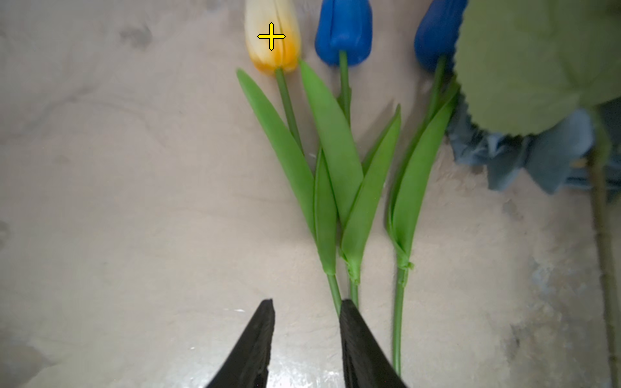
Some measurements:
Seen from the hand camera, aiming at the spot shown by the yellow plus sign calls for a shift up.
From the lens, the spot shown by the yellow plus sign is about 120 mm away.
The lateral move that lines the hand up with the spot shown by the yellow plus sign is 17 mm to the left.
